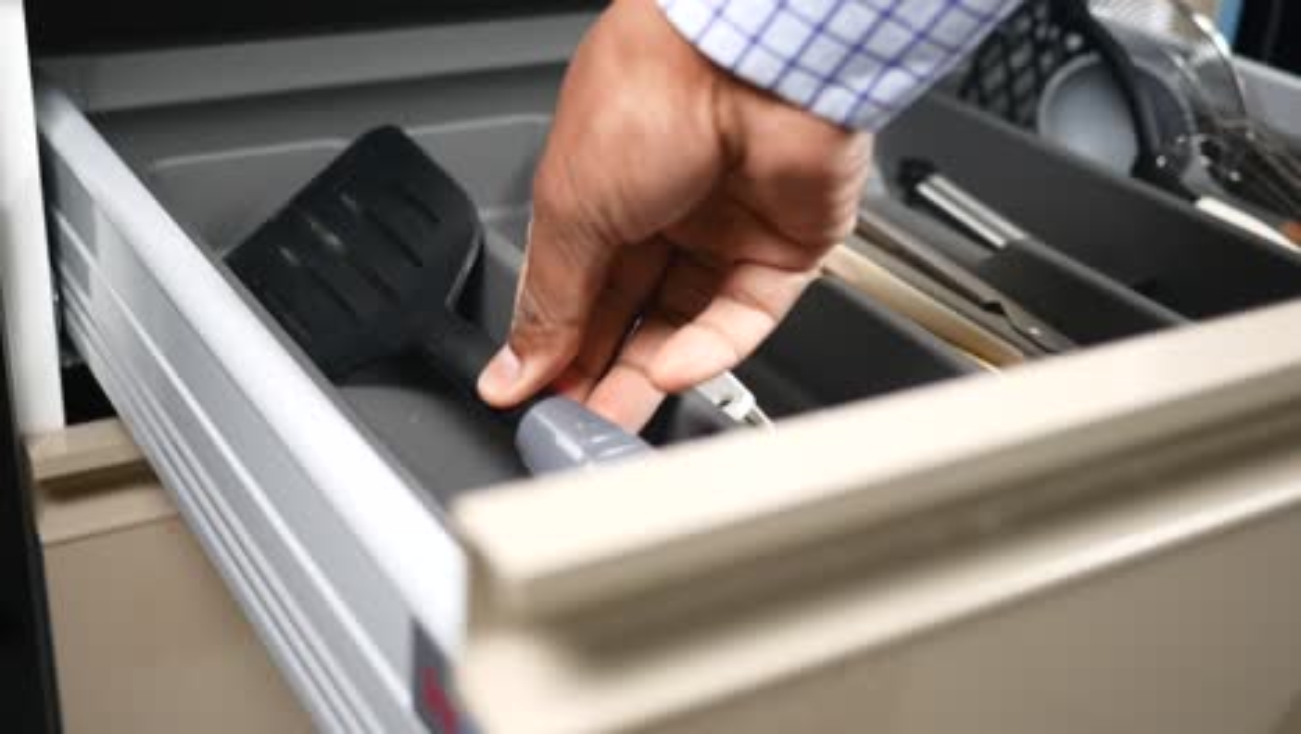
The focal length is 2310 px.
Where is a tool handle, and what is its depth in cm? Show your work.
Position in the image: (537, 415)
Endpoints: (429, 337), (612, 460)
Size in the image = √((612 − 429)² + (460 − 337)²) = 220 px
Real size ≈ 10.2 cm
Depth = focal length × real size / size in the image = 2310 × 10.2 / 220 = 107.1 cm
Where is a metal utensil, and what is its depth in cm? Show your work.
Position in the image: (966, 279)
Endpoints: (860, 209), (1074, 346)
Size in the image = √((1074 − 860)² + (346 − 209)²) = 254 px
Real size ≈ 14.3 cm
Depth = focal length × real size / size in the image = 2310 × 14.3 / 254 = 130.1 cm
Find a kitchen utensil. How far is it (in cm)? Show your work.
Position in the image: (401, 284)
Endpoints: (296, 196), (596, 462)
Size in the image = √((596 − 296)² + (462 − 196)²) = 401 px
Real size ≈ 21.7 cm
Depth = focal length × real size / size in the image = 2310 × 21.7 / 401 = 125.0 cm
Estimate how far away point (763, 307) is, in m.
1.17
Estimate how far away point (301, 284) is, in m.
1.24
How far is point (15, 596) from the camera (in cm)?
124.6
